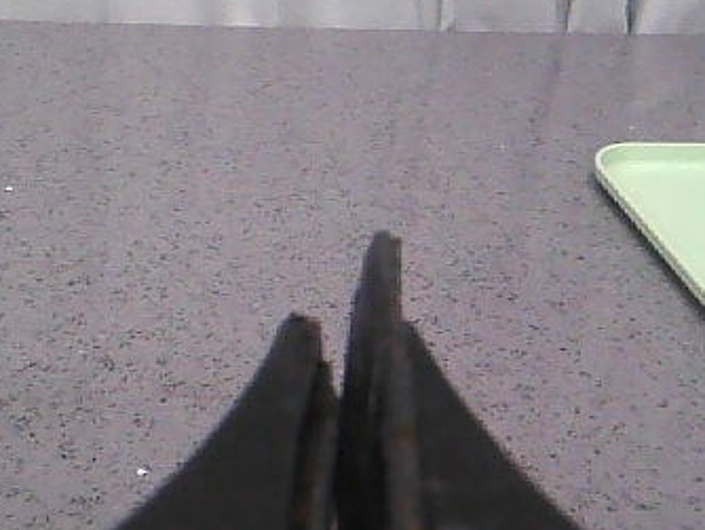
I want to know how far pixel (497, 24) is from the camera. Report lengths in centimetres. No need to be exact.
82 cm

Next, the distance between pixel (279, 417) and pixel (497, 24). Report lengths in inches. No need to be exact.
30 in

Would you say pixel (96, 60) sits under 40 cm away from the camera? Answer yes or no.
No

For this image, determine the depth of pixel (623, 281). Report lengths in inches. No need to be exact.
19 in

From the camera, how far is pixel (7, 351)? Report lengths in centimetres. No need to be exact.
41 cm

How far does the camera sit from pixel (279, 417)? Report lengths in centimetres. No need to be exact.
10 cm

